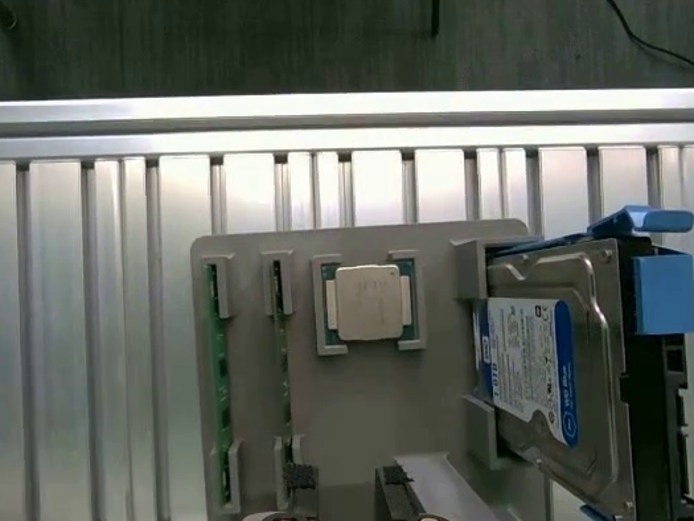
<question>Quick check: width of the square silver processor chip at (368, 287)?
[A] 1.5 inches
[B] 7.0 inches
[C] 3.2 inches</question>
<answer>[A]</answer>
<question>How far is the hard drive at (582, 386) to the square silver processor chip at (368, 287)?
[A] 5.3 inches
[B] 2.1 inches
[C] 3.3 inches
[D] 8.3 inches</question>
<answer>[A]</answer>
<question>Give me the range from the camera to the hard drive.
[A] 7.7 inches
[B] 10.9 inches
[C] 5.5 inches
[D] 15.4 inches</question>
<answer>[A]</answer>
